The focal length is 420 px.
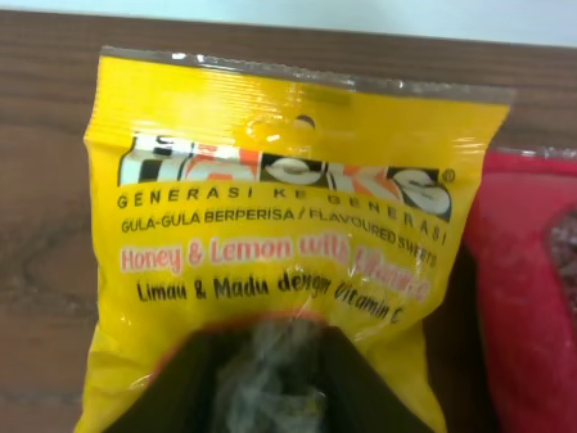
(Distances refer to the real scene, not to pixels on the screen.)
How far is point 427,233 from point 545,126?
0.12 metres

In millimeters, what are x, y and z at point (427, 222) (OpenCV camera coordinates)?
(30, 1, 94)

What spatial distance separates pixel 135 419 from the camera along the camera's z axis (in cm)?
5.9

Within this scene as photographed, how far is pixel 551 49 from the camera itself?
0.20 meters

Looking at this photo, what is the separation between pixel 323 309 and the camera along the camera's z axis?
0.281 ft

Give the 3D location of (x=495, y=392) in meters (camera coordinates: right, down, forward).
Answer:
(0.055, 0.047, 0.115)

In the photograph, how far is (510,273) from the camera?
0.391 feet

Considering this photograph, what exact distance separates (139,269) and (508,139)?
0.15 meters

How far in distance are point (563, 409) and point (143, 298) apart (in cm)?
10.3

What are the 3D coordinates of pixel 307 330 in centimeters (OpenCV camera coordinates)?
(0.4, 2.3, 8.4)

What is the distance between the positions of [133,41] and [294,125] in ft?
0.36

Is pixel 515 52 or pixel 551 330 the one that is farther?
pixel 515 52

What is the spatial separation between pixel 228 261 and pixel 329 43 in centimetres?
12.9

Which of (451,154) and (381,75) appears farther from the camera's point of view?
(381,75)

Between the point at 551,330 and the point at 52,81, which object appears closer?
the point at 551,330

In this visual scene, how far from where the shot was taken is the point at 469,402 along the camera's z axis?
0.417 ft

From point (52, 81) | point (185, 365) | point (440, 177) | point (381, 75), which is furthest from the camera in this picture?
point (381, 75)

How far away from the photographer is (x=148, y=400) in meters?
0.06

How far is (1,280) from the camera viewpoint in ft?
0.39

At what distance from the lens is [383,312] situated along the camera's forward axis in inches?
3.57

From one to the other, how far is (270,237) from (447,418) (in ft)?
0.27

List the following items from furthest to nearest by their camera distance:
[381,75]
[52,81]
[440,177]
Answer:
[381,75] → [52,81] → [440,177]

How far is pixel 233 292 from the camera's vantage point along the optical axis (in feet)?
0.28
